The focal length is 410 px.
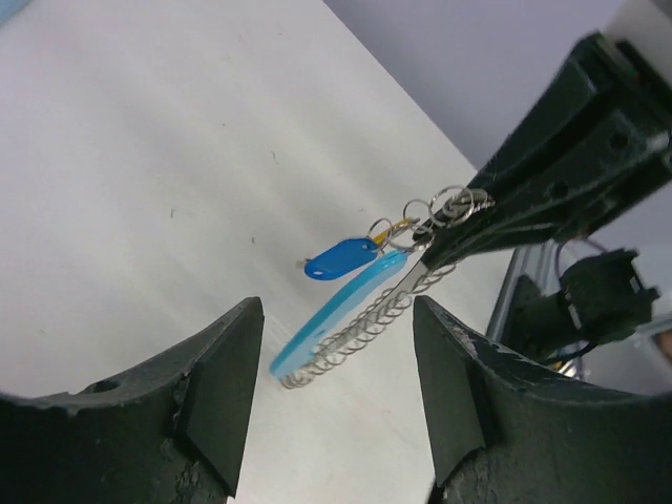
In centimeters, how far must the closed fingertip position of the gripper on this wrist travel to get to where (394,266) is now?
4.6

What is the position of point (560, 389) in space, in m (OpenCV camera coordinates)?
(0.036, 0.023, 0.068)

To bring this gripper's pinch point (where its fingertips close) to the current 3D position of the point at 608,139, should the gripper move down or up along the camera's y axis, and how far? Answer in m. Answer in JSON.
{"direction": "up", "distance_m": 0.067}

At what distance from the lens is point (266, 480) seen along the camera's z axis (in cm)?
26.4

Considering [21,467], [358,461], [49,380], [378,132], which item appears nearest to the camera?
[21,467]

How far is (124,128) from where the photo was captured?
0.335m

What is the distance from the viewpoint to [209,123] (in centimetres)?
39.4

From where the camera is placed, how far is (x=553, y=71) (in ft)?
2.066

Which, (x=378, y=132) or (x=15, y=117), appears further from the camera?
(x=378, y=132)

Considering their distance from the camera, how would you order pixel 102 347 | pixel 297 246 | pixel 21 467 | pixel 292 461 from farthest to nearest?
pixel 297 246, pixel 292 461, pixel 102 347, pixel 21 467

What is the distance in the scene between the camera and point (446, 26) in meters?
0.665

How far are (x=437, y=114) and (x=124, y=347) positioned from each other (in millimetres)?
658

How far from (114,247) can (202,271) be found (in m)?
0.062

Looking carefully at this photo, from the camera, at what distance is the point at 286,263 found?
14.33 inches

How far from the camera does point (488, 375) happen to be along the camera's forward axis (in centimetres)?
7.8

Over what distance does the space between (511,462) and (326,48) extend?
2.114 ft

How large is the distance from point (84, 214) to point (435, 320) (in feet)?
0.879

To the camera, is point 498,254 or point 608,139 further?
point 498,254

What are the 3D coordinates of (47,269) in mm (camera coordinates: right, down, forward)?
(-183, 11, 252)

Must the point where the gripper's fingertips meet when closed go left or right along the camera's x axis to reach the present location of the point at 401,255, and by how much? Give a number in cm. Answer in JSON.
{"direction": "right", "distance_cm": 2.9}

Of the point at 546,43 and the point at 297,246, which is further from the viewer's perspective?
the point at 546,43

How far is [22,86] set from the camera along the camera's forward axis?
0.990 feet

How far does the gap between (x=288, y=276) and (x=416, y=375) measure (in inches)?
6.06

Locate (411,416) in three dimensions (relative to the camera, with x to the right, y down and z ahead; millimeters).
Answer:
(60, 145, 359)

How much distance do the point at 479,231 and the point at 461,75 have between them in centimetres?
56.8

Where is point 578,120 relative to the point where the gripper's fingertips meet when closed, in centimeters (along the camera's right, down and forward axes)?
(10.9, -7.9, 3.5)

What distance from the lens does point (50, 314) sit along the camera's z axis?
9.49 inches
